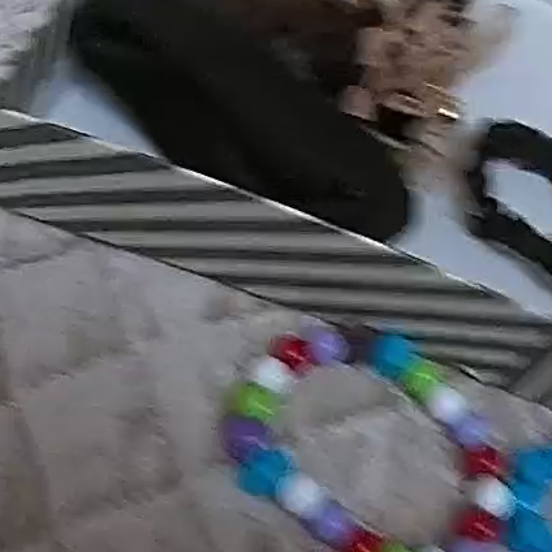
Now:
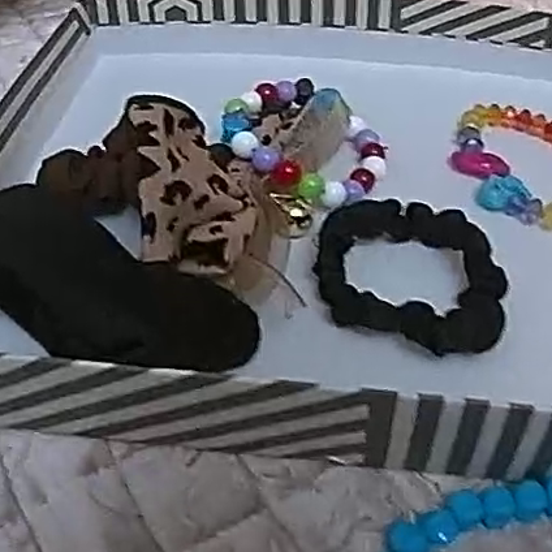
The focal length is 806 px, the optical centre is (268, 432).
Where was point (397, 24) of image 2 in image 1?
out of view
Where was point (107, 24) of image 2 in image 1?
out of view
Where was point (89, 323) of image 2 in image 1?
[278, 162]
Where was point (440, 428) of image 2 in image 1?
out of view
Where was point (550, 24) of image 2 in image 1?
out of view
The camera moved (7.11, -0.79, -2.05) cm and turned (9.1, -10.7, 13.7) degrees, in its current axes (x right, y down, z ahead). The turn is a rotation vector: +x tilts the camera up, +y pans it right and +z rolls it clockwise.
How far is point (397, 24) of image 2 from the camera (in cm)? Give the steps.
Match in image 1: out of view, so can't triangulate
Depth ~ 32.7 cm
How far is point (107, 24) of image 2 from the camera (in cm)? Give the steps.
Match in image 1: out of view, so can't triangulate
Depth ~ 34.4 cm
